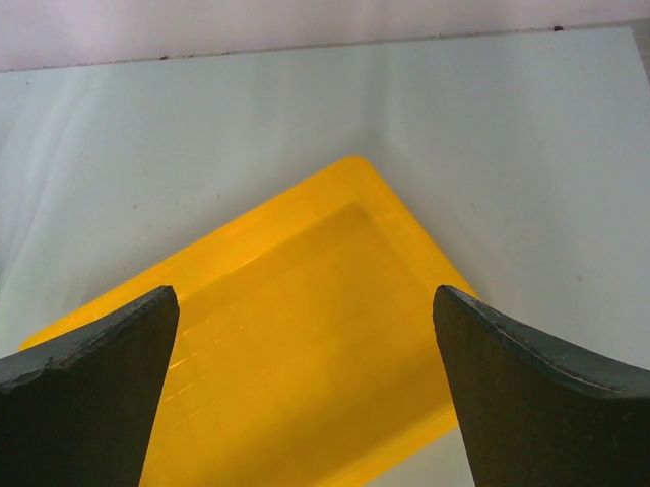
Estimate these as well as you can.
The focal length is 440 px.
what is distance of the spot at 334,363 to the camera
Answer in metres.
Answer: 0.401 m from the camera.
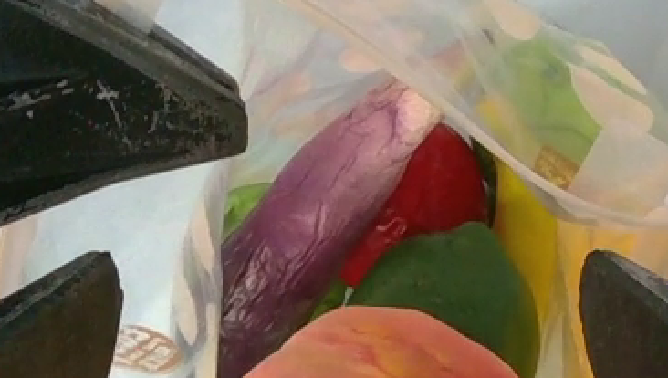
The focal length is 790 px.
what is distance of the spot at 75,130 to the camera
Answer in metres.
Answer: 0.147 m from the camera.
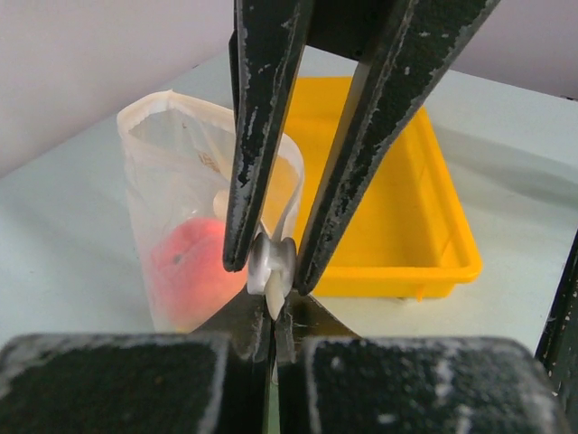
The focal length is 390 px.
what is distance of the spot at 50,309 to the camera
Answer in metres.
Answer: 0.417 m from the camera.
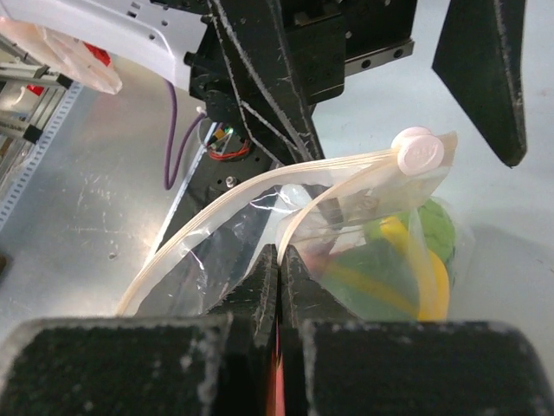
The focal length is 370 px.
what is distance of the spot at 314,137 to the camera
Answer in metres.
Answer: 0.163 m from the camera.
